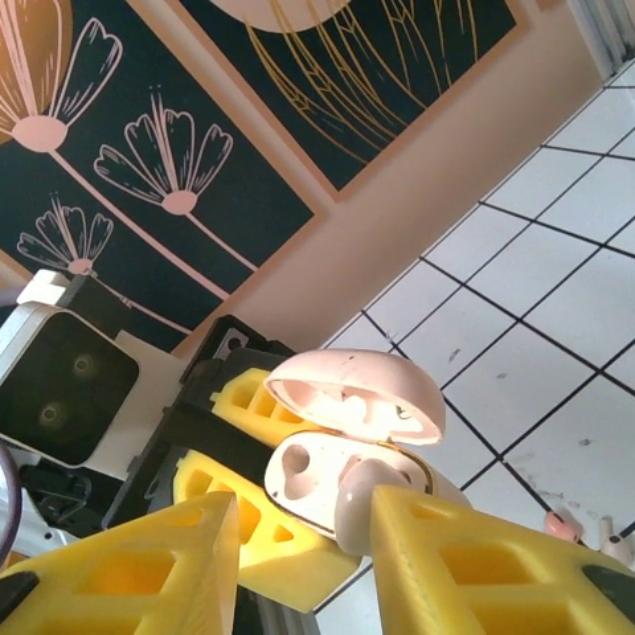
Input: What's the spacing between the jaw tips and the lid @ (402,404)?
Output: 1.2 inches.
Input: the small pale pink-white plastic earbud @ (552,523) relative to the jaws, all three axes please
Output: Right 6.5 inches; down 7.6 inches; forward 6.9 inches.
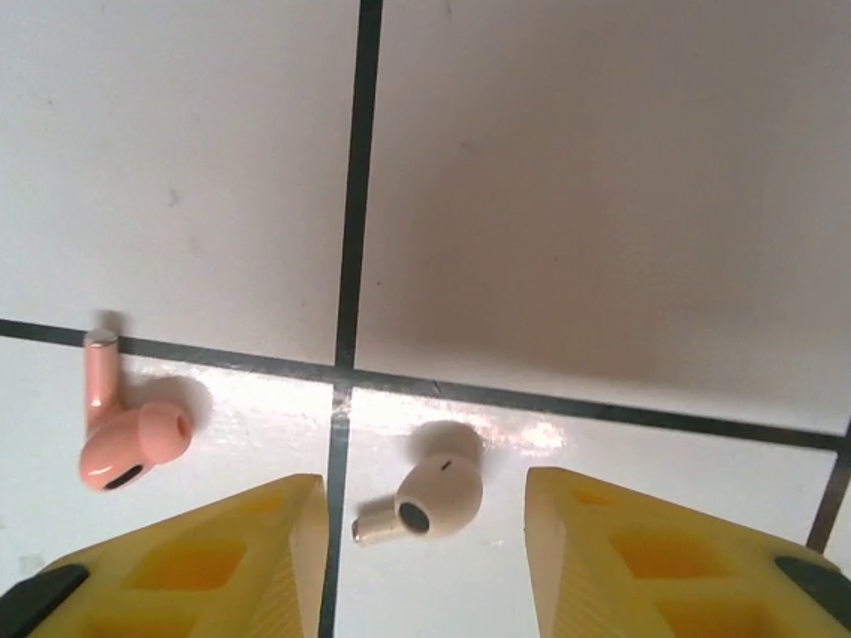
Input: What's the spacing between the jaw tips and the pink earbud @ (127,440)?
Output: 2.5 inches.
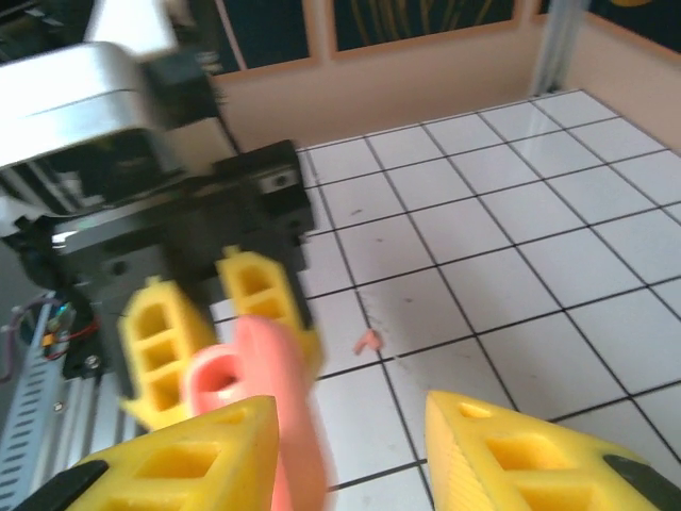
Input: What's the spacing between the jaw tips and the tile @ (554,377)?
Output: 14.4 inches.
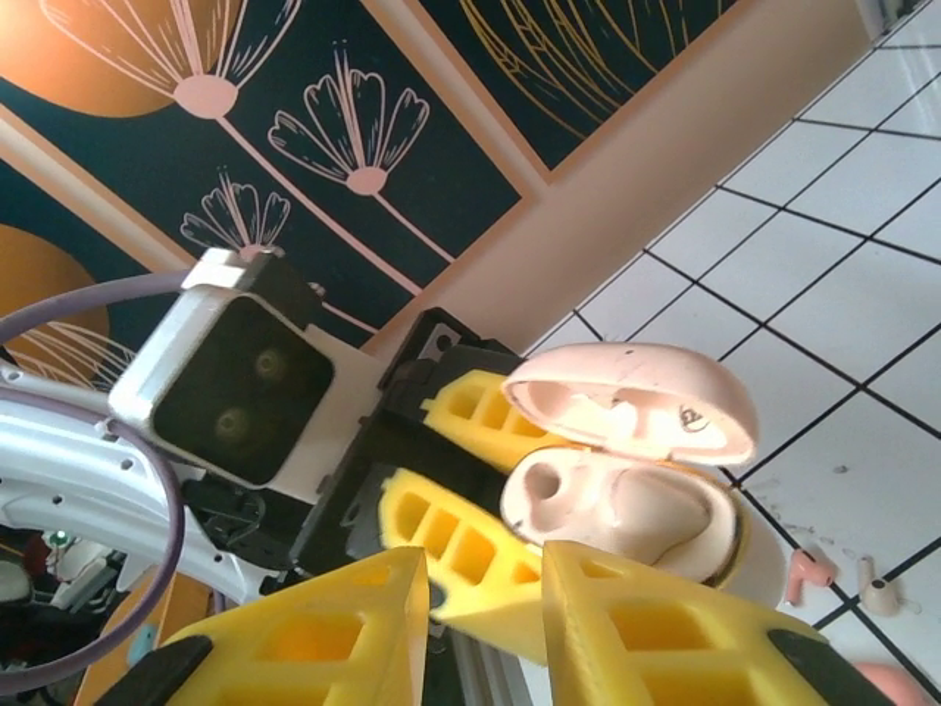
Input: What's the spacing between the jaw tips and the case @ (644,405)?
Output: 1.7 inches.
